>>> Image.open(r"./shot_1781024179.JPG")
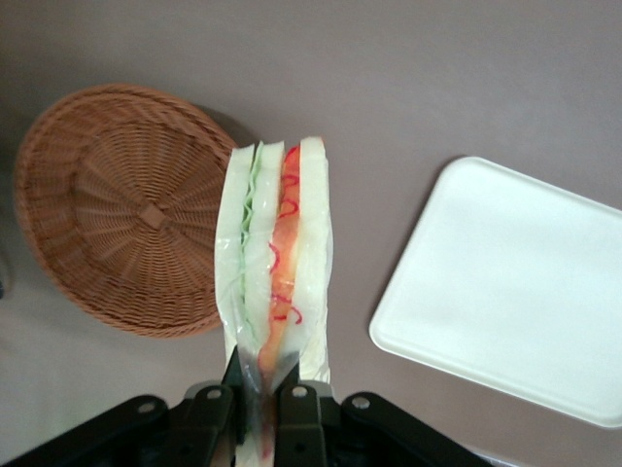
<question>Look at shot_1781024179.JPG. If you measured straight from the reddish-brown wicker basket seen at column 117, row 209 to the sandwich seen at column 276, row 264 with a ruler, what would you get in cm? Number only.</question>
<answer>38.7</answer>
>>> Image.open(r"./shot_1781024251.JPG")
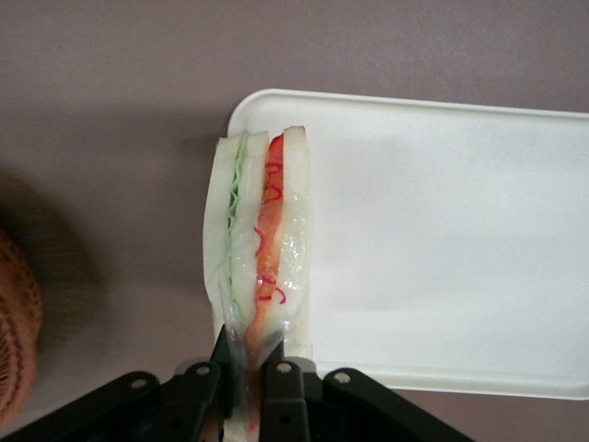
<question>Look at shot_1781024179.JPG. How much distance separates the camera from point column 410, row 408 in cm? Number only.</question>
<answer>53.9</answer>
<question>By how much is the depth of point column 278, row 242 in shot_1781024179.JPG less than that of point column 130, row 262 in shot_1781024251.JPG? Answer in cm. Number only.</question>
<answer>16.5</answer>
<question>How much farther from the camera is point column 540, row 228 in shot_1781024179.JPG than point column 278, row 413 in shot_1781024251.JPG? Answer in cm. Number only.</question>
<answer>34.4</answer>
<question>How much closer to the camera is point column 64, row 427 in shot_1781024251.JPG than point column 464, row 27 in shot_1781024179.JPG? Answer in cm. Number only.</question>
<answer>28.5</answer>
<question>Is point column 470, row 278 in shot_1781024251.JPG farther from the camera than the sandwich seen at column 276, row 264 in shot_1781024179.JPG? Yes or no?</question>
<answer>yes</answer>
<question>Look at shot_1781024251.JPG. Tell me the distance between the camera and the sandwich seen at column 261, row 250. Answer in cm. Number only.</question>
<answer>14.7</answer>
